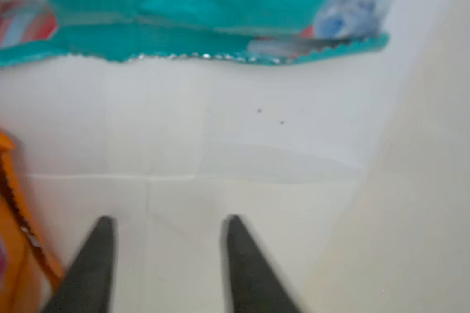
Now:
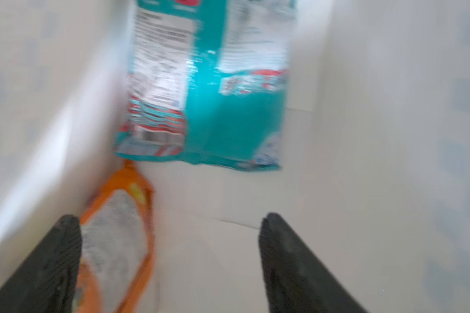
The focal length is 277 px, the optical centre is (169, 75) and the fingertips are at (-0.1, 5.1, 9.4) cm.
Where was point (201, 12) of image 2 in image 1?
out of view
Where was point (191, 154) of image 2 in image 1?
[101, 29]
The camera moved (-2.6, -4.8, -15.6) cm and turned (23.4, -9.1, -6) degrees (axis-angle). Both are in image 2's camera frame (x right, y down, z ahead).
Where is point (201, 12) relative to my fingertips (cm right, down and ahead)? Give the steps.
Match in image 1: out of view, so can't triangulate
Depth by eye ≈ 17.0 cm
Right of the camera ≈ 2.0 cm
Down from the camera ≈ -3.6 cm
Offset = (right, down, depth) − fingertips = (2.0, -3.6, 17.0) − (-0.1, 5.1, 9.4) = (2.1, -8.7, 7.6) cm
Would closing now pinch that exact spot? no
